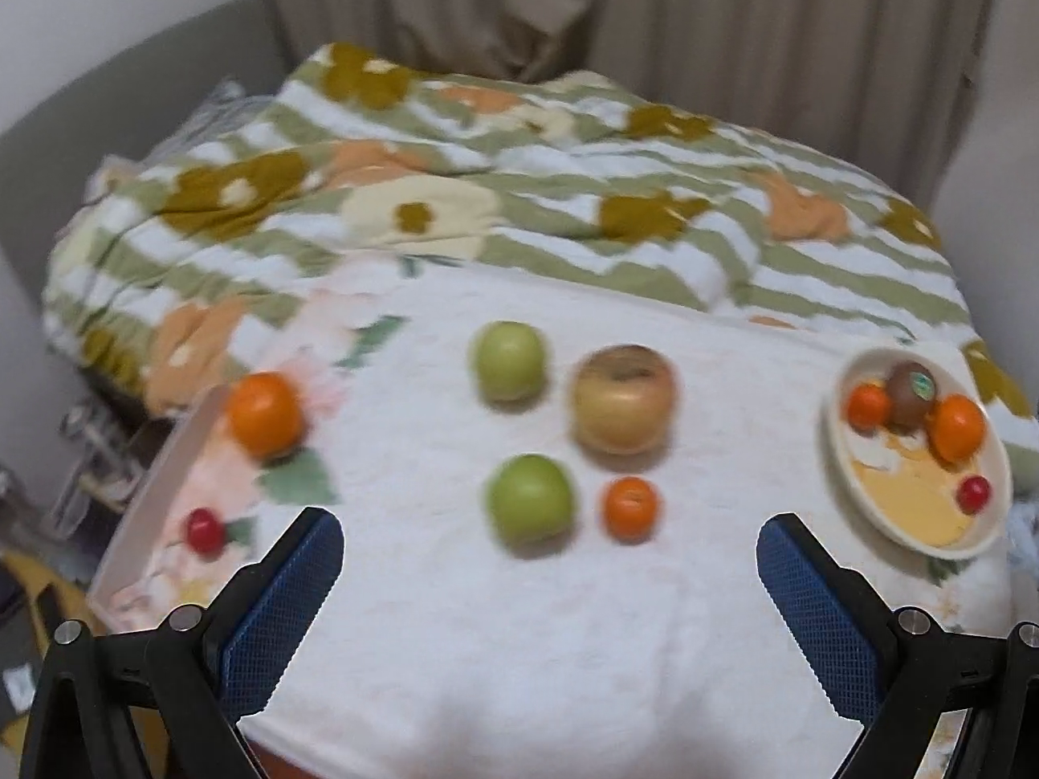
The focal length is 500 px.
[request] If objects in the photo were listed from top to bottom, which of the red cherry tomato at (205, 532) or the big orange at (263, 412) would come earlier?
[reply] The big orange.
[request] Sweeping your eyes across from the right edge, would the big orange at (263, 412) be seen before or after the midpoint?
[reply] After.
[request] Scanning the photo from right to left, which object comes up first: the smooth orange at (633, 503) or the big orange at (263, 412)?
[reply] The smooth orange.
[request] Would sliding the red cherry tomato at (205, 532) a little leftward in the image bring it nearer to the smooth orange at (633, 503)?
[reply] No.
